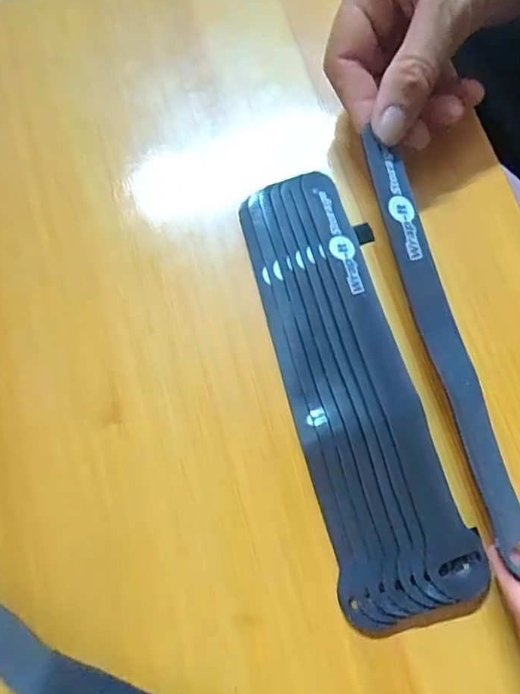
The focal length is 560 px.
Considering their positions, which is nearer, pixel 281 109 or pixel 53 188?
pixel 53 188

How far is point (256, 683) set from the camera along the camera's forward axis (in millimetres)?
224

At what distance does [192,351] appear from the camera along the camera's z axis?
27.6 cm

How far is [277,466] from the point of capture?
0.249 metres

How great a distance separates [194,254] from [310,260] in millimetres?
63

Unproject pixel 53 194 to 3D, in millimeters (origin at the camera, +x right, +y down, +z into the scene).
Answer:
(-111, -83, 313)

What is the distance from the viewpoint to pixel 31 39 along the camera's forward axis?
0.322 m

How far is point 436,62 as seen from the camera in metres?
0.234

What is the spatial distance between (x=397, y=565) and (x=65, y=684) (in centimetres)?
13.6

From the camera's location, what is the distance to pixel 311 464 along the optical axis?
0.248 metres

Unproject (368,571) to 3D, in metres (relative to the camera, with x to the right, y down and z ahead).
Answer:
(0.045, 0.091, 0.227)

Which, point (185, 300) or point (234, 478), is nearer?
point (234, 478)

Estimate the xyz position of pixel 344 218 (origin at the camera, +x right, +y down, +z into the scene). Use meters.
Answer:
(0.042, -0.063, 0.272)

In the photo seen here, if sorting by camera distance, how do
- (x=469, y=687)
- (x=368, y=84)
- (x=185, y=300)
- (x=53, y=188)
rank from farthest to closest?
(x=53, y=188), (x=185, y=300), (x=368, y=84), (x=469, y=687)

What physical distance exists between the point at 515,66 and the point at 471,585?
35.7cm

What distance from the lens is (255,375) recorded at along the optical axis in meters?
0.264

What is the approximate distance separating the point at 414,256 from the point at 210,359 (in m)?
0.107

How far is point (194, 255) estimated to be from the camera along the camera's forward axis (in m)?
0.289

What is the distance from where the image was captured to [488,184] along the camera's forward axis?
0.888 ft

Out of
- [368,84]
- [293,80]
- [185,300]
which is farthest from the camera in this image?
[293,80]

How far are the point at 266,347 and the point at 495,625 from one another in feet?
0.499

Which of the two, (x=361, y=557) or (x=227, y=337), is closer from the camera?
(x=361, y=557)

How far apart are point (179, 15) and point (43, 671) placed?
0.334 meters
